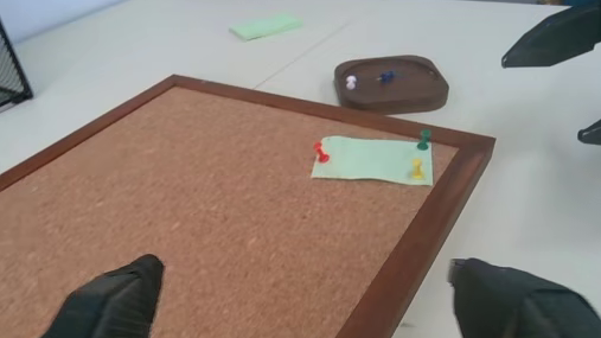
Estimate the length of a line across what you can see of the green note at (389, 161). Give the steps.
Physical size ≈ 6.5 cm
Endpoints: (330, 157), (431, 164)
Size in the image = √((431 − 330)² + (164 − 157)²) = 101 px
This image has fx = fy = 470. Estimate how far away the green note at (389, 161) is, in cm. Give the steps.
Distance from the camera = focal length × physical size ÷ size in the image = 470 × 6.5 ÷ 101 = 30.2 cm
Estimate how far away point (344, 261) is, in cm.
23.9
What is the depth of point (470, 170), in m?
0.28
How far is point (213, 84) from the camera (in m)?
0.42
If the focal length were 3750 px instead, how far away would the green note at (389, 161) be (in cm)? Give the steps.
Distance from the camera = focal length × physical size ÷ size in the image = 3750 × 6.5 ÷ 101 = 241.3 cm
